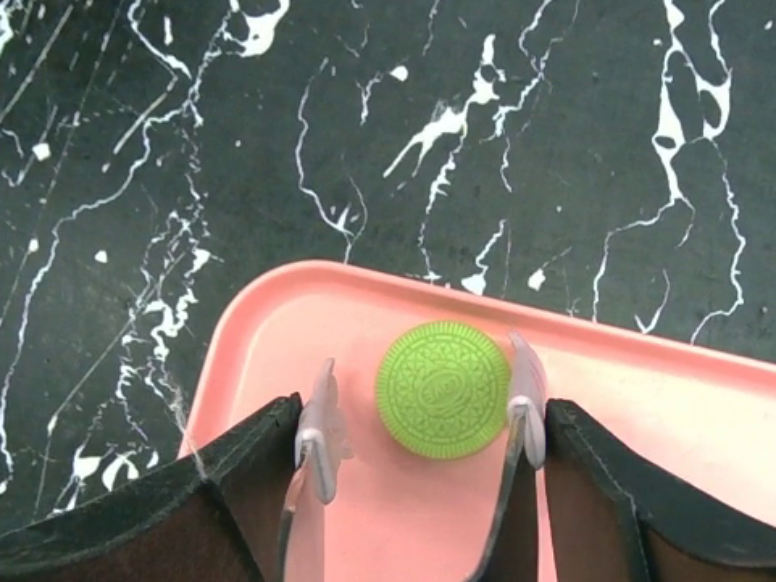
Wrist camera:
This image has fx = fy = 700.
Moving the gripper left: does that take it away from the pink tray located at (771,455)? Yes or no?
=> yes
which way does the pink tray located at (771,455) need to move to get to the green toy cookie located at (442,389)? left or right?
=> left
